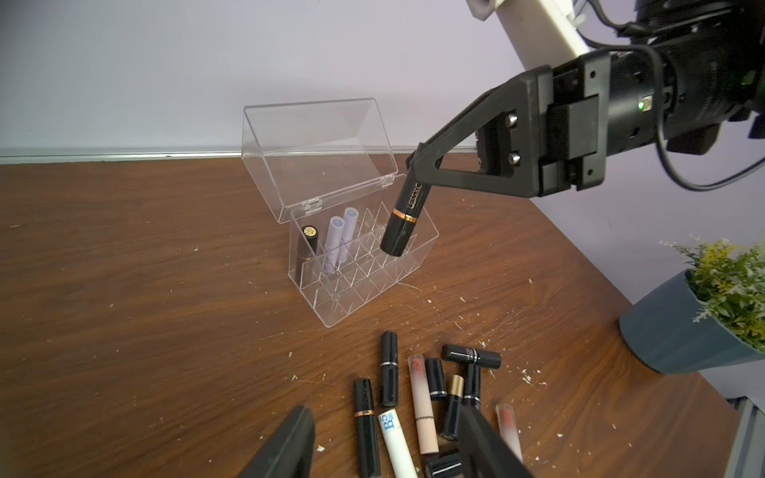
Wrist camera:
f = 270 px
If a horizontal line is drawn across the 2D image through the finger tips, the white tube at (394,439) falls below it.
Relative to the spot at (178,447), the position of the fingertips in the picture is higher.
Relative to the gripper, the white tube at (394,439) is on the right.
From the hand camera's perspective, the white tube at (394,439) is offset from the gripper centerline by 0.17 meters down.
